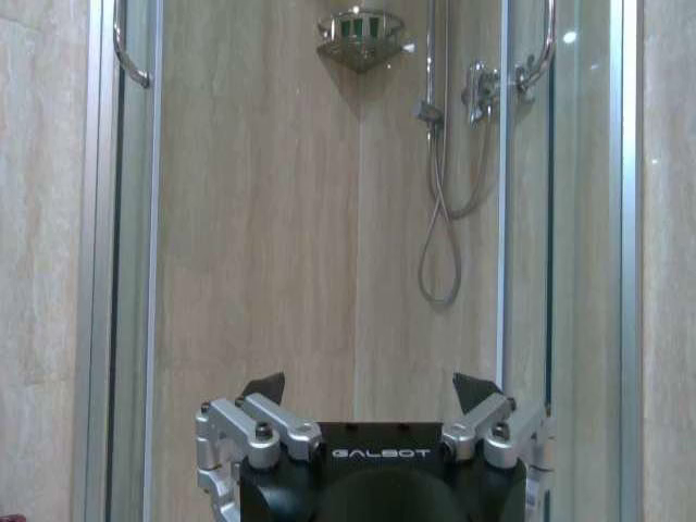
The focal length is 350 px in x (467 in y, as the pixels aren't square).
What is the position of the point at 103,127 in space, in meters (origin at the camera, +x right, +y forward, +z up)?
(-0.597, 0.856, 0.249)

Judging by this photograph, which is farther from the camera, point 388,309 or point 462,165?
point 388,309

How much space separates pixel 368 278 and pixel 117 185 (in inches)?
36.27

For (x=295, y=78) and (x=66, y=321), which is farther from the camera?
(x=295, y=78)

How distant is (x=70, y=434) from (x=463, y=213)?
111.1cm

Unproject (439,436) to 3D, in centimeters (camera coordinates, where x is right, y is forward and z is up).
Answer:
(3.5, 14.2, -5.1)

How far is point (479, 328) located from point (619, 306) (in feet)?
1.137

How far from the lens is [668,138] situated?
27.82 inches

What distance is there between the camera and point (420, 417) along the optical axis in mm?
1156

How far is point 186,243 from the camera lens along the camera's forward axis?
3.376 feet

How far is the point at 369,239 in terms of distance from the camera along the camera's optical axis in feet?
4.521

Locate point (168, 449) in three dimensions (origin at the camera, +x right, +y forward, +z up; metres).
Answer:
(-0.512, 0.990, -0.385)

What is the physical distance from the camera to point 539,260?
35.27 inches

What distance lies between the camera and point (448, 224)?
1.100 metres

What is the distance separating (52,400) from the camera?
0.833m

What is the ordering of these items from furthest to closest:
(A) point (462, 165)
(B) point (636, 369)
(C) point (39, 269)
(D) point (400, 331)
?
(D) point (400, 331) > (A) point (462, 165) > (C) point (39, 269) > (B) point (636, 369)

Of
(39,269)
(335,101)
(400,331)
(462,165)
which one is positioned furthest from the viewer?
(335,101)

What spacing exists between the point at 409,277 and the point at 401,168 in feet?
0.961

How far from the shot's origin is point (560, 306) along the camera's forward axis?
85.6 centimetres

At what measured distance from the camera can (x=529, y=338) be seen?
909mm

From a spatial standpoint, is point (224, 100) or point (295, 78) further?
point (295, 78)

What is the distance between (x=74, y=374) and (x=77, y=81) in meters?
0.532

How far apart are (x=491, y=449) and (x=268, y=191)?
3.716 ft
